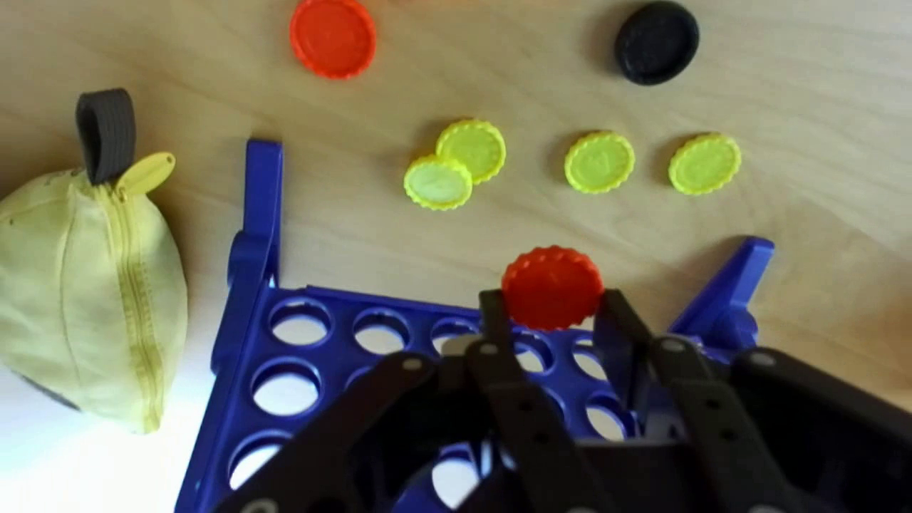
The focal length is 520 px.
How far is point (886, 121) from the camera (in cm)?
24.4
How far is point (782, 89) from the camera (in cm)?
23.0
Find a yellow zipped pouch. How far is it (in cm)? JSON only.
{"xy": [92, 300], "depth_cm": 24.8}
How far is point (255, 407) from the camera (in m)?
0.20
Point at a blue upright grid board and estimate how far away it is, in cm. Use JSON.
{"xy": [246, 306], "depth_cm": 22.7}
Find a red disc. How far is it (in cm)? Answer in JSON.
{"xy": [553, 288], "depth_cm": 16.6}
